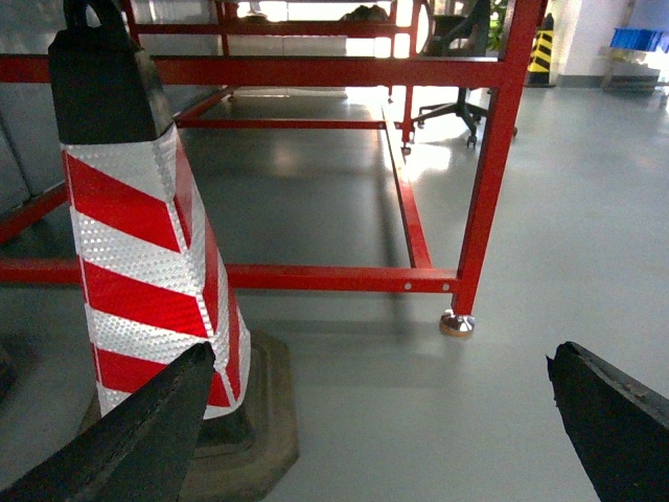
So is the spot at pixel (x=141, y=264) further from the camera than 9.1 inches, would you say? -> yep
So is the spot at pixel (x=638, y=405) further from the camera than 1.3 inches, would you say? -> yep
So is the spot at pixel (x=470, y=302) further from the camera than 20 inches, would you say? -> yep
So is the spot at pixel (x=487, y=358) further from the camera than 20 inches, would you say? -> yep
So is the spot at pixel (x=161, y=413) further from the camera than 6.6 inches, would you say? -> nope
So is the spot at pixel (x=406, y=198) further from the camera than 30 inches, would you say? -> yep
